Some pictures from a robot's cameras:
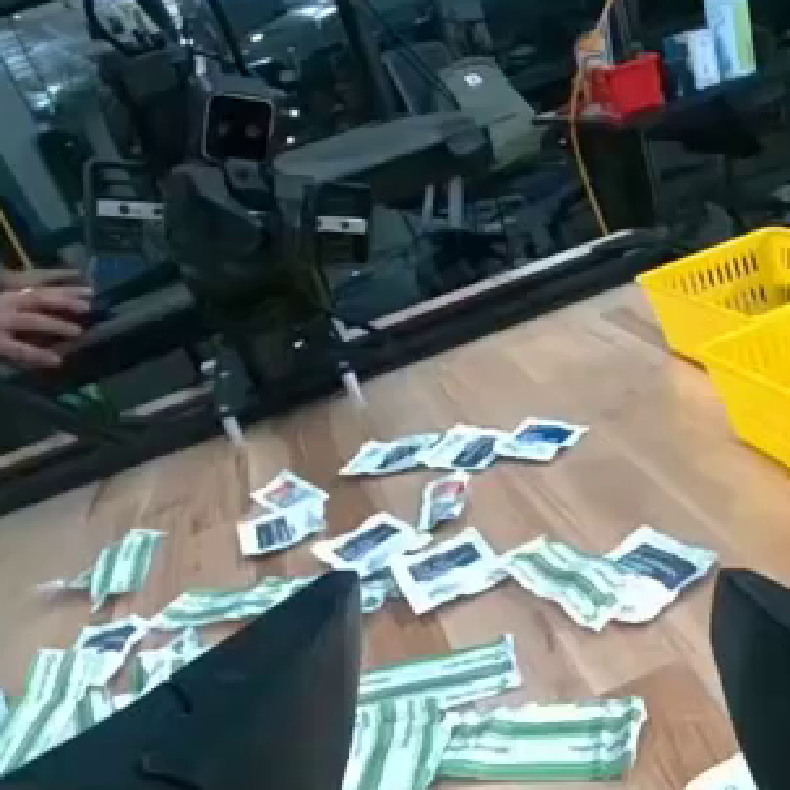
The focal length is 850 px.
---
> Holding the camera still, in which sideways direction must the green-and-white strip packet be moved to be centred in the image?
left
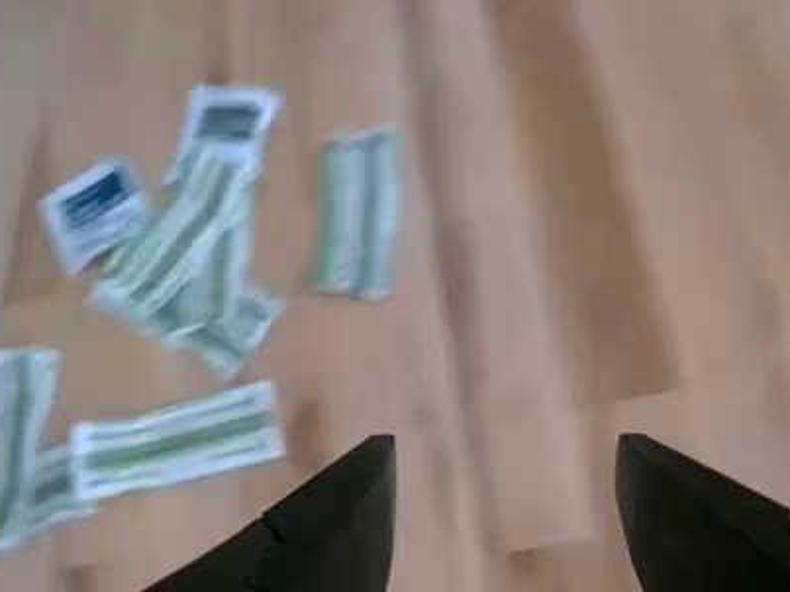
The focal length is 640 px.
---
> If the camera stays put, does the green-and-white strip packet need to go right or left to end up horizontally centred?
right
